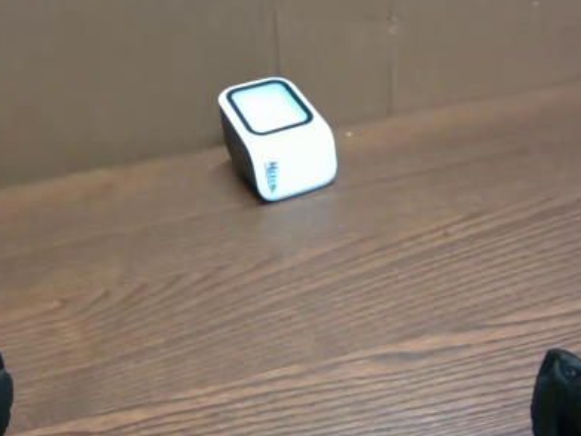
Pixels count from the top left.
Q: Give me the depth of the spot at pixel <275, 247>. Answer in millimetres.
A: About 422 mm from the camera.
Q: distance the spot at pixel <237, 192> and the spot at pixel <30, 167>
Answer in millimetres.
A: I get 296 mm.
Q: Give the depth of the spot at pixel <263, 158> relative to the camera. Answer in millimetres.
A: Around 462 mm.
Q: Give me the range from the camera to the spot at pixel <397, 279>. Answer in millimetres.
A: Somewhere near 376 mm.
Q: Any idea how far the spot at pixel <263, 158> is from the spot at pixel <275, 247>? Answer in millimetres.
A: Roughly 92 mm.
